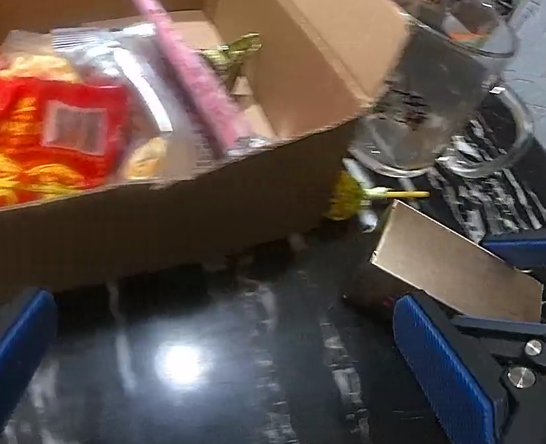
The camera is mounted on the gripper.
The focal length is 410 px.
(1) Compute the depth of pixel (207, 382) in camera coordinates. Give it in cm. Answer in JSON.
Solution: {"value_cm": 17.5}
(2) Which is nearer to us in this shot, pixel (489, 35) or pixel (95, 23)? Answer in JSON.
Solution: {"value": "pixel (489, 35)"}
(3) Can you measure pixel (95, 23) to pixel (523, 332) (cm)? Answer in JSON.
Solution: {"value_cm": 36.2}
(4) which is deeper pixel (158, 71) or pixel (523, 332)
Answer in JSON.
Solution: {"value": "pixel (158, 71)"}
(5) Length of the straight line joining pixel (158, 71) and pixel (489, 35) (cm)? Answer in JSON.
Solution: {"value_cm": 18.8}
